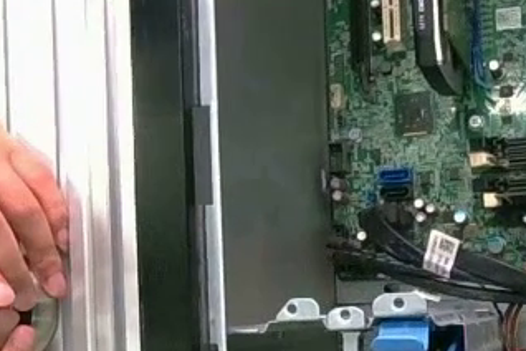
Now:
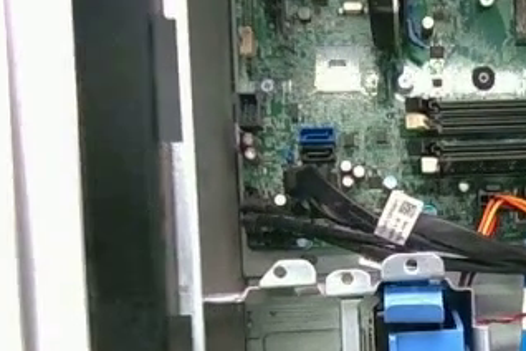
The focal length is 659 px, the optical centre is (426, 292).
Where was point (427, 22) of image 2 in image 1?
[493, 64]
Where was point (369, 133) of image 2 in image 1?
[443, 171]
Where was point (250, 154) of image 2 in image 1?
[337, 196]
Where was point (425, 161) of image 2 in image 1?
[487, 196]
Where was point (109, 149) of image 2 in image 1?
[157, 213]
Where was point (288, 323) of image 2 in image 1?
hidden
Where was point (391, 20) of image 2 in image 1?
[438, 72]
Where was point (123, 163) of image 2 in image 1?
[166, 223]
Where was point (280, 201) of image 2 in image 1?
[362, 237]
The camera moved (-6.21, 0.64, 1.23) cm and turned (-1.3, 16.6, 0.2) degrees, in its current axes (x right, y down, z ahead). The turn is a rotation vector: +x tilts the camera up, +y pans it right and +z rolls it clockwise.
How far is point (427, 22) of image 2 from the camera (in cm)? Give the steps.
Same point in image 1: (493, 64)
Lens distortion: small
With the camera's turn undone = (493, 64) rotated by (1.3, -16.6, -0.2) degrees = (299, 44)
Shift in x = 299 - 427 = -128 px
Pixels from centre = 299 - 426 = -127 px
Depth = (focal length * move right - pixels from centre * move ahead) / shift = (659 * (-6.21) - (-127) * 1.23) / (-128) = (-4092.39 - (-156.21)) / (-128) = -3936.18 / (-128) = 30.8 cm
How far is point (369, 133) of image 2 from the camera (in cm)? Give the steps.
Same point in image 1: (443, 171)
Lens distortion: small
With the camera's turn undone = (443, 171) rotated by (1.3, -16.6, -0.2) degrees = (247, 151)
Shift in x = 247 - 369 = -122 px
Pixels from centre = 247 - 426 = -179 px
Depth = (focal length * move right - pixels from centre * move ahead) / shift = (659 * (-6.21) - (-179) * 1.23) / (-122) = (-4092.39 - (-220.17)) / (-122) = -3872.22 / (-122) = 31.7 cm
